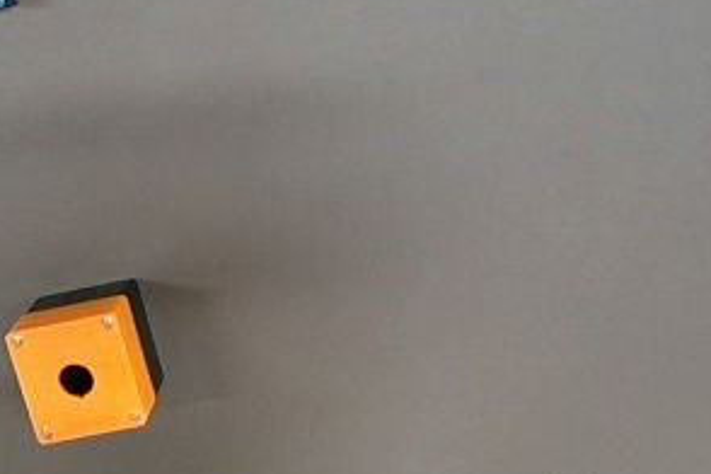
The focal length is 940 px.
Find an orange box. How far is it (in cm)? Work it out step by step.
Pixel: (83, 354)
Endpoints: (70, 291), (99, 433)
Apparent size = √((99 − 70)² + (433 − 291)²) = 145 px
Actual size ≈ 9.4 cm
Distance = focal length × actual size / apparent size = 940 × 9.4 / 145 = 60.9 cm
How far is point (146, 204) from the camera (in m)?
0.62
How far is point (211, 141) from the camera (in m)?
0.61
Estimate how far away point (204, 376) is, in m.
0.65
